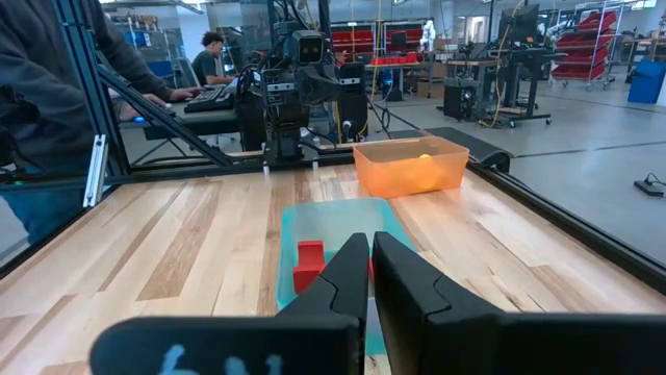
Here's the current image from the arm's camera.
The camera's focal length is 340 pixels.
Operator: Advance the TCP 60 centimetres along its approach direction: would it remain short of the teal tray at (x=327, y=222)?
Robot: No.
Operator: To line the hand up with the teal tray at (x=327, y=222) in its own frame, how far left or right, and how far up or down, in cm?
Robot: 2.6 centimetres to the left, 13.2 centimetres down.
